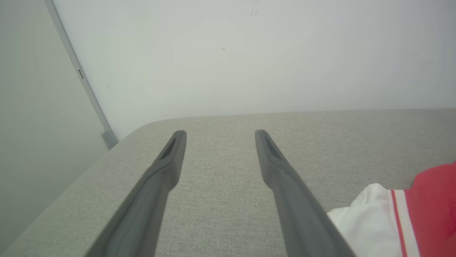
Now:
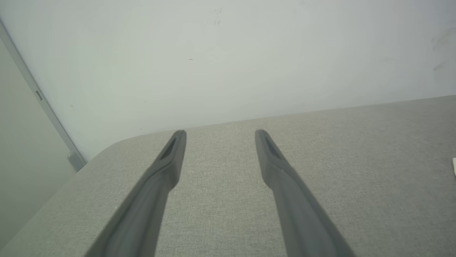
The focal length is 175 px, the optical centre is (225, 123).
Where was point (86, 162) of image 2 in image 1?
[117, 141]
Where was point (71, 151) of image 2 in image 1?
[105, 128]
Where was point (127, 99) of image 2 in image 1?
[159, 83]
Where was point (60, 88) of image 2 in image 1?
[100, 69]
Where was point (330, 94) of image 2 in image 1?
[364, 94]
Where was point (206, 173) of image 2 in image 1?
[237, 157]
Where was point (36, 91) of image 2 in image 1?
[78, 70]
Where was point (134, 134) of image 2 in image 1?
[162, 118]
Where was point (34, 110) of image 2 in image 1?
[76, 87]
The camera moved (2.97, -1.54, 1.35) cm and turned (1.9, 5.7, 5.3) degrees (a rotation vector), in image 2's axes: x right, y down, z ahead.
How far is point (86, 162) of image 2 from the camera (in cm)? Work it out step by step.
Same point in image 1: (117, 141)
Lens distortion: small
With the camera's turn undone = (117, 141) rotated by (-1.9, -5.7, -5.3) degrees = (93, 160)
Shift in x = 93 - 86 = 7 px, too small to triangulate
Depth ~ 81.6 cm
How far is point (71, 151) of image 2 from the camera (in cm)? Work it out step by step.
Same point in image 1: (105, 128)
Lens distortion: too large to triangulate
Depth ~ 74.9 cm
